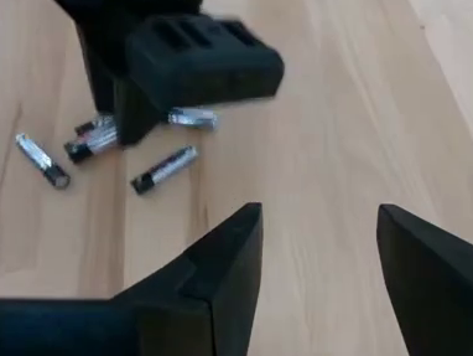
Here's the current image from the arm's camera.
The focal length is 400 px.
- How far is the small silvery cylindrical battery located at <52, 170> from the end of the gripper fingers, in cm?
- 19.4 centimeters.
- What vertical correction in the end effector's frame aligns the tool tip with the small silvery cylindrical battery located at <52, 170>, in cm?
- 4.1 centimeters down.
